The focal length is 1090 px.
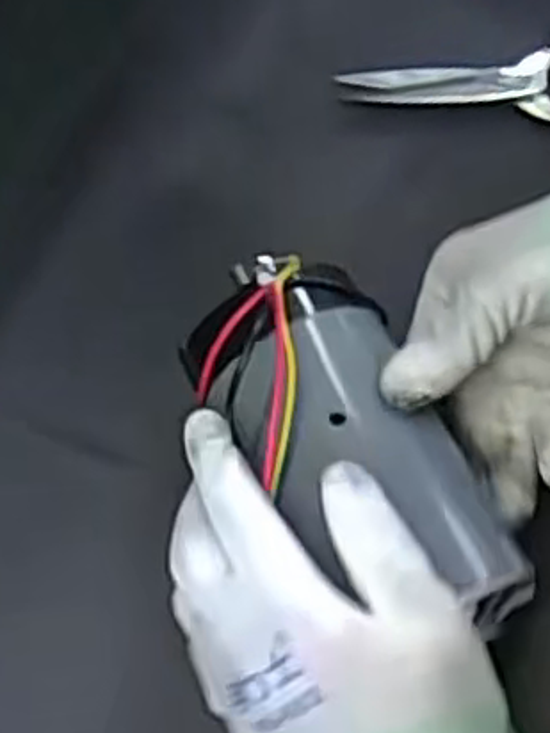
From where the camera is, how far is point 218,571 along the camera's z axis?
39.0 cm

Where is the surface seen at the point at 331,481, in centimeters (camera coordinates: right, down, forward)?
(2.0, 3.8, 38.1)

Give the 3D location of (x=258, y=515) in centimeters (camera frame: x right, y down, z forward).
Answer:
(-0.5, 5.0, 39.2)

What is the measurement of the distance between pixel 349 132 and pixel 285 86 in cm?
4.3

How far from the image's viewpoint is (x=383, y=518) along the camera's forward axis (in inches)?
14.75

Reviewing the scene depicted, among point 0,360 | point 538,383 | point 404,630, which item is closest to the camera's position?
point 404,630

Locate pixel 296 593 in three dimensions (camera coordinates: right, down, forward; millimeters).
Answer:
(8, 74, 376)

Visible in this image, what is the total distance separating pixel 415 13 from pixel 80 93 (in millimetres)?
185

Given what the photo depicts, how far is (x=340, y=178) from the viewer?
567 millimetres

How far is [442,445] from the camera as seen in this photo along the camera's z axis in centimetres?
44.1

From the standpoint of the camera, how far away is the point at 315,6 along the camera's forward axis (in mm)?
584

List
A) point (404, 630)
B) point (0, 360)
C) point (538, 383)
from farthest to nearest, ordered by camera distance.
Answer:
point (0, 360), point (538, 383), point (404, 630)

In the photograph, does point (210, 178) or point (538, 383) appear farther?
point (210, 178)

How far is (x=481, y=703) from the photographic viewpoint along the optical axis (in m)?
0.370

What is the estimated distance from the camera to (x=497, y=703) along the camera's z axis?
1.240 feet

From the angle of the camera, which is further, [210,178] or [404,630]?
[210,178]

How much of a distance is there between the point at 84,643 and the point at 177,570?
86 millimetres

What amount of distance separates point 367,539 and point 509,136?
0.262 meters

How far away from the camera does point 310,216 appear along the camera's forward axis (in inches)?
22.33

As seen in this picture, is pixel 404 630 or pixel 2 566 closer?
pixel 404 630

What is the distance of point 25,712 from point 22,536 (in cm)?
7.4

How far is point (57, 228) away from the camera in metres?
0.568

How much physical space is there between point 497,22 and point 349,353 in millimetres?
248
